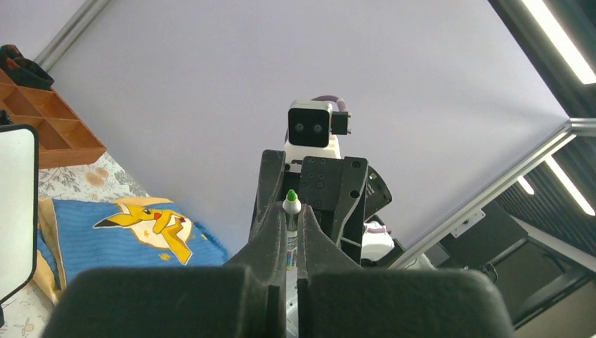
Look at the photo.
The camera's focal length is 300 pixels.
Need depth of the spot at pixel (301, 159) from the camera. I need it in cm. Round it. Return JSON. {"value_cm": 30}
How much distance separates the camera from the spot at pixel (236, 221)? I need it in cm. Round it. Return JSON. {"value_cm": 86}
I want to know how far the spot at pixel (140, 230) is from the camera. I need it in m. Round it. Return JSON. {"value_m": 0.64}
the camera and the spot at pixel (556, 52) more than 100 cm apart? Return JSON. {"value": true}
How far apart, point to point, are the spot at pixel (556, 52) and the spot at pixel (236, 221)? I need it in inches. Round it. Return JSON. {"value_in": 104}
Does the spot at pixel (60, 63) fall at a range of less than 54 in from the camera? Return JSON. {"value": true}
